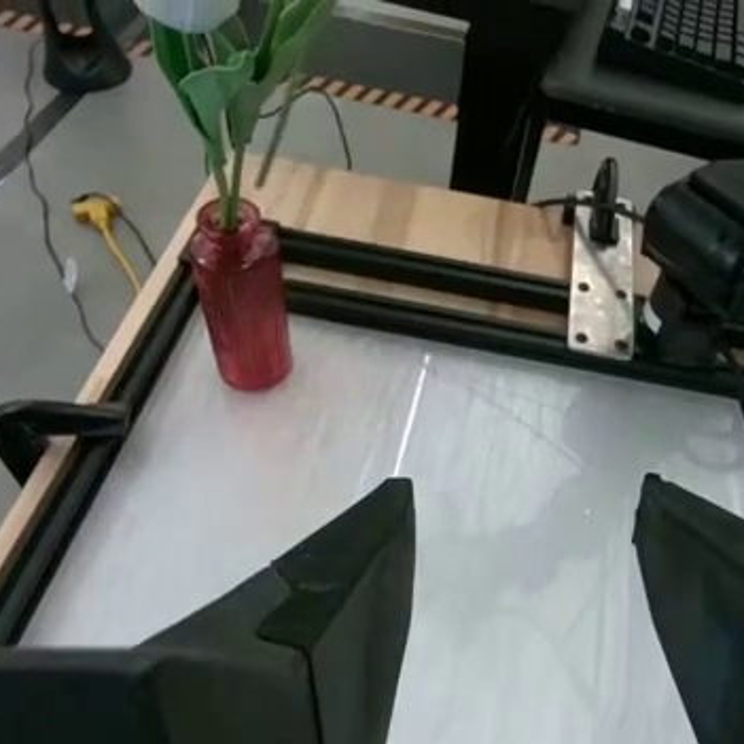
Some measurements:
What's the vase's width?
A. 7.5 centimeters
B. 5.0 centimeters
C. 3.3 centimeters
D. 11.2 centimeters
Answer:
B
